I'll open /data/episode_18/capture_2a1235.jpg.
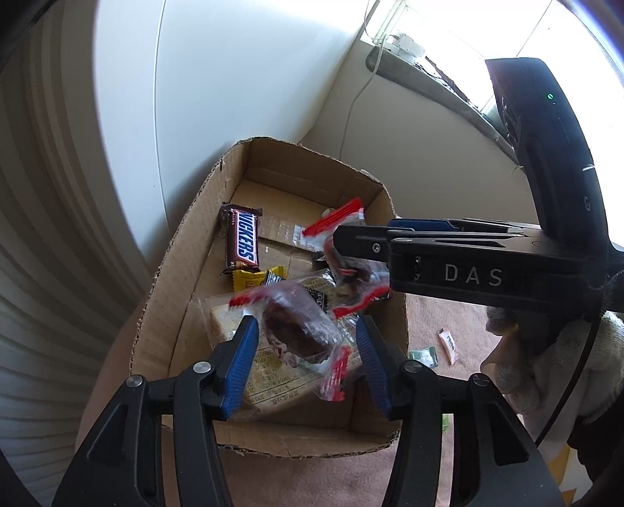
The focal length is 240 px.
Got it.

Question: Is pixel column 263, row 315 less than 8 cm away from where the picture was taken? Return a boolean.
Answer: false

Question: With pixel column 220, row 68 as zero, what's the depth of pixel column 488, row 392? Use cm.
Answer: -7.0

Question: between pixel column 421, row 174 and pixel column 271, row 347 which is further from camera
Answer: pixel column 421, row 174

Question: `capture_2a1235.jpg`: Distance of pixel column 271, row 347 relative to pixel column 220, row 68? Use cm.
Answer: 19.7

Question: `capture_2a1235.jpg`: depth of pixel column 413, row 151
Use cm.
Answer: 60.9

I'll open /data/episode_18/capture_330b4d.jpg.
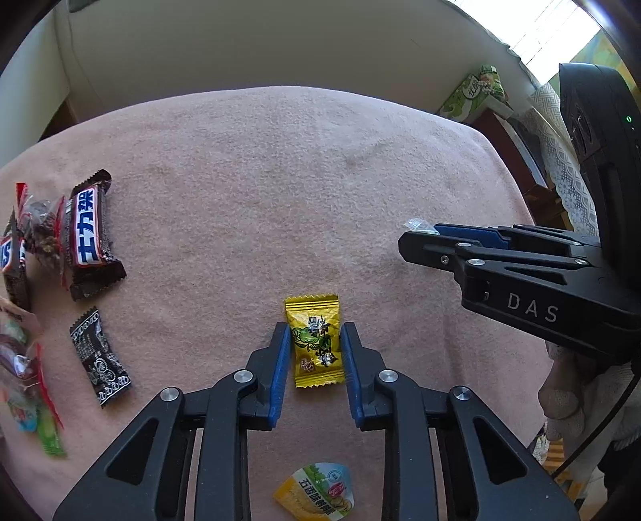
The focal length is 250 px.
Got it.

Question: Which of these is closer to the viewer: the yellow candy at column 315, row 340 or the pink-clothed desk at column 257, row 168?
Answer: yellow candy

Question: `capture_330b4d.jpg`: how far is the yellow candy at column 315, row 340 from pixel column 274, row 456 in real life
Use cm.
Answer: 6.8

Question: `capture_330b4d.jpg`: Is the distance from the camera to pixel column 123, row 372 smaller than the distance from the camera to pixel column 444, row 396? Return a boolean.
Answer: false

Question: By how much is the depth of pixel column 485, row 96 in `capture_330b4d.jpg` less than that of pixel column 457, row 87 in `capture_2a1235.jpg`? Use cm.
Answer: 14.9

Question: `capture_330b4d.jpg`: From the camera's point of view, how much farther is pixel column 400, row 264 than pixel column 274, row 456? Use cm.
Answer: 5.4

